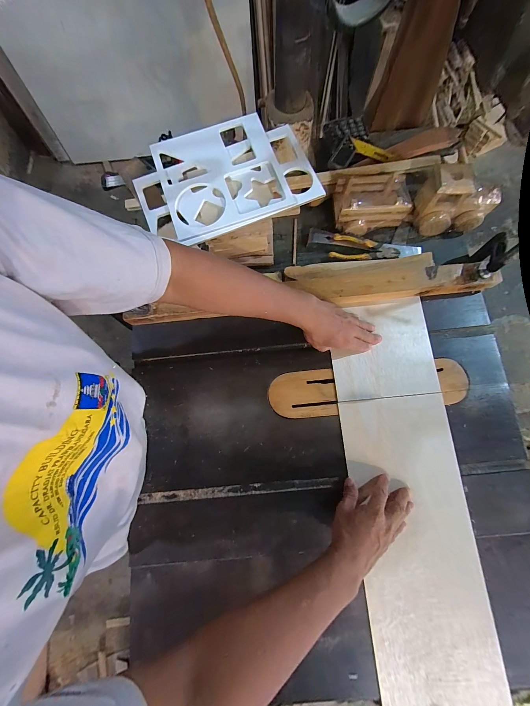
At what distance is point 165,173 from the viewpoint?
1.508 feet

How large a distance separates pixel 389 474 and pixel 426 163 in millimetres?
637

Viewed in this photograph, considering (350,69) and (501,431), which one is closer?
(501,431)

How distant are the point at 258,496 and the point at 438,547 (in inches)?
12.99

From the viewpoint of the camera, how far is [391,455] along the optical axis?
49.5 cm

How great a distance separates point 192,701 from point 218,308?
43.0 cm

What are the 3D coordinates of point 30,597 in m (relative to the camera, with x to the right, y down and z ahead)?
(-0.169, 0.176, 0.186)

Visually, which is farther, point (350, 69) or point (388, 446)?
point (350, 69)

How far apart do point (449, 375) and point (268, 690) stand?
0.54 metres

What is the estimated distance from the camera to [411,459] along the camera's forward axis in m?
0.49

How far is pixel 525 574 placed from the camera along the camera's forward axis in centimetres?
45.4

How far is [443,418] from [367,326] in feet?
0.75

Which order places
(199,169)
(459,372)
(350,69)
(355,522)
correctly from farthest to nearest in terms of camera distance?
(350,69) → (459,372) → (199,169) → (355,522)

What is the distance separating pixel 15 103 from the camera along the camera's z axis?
161.0cm

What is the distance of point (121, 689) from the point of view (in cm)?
21.2

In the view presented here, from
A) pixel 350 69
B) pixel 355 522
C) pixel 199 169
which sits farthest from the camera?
pixel 350 69

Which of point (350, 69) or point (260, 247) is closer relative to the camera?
point (260, 247)

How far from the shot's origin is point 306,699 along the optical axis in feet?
1.40

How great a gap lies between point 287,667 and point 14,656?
27.1cm

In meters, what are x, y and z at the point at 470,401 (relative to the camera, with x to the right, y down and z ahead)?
(0.405, 0.095, 0.509)

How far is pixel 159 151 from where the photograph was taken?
46.7cm

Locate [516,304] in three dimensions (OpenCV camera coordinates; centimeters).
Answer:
(132.3, -25.4, 136.1)

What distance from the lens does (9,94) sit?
1564mm
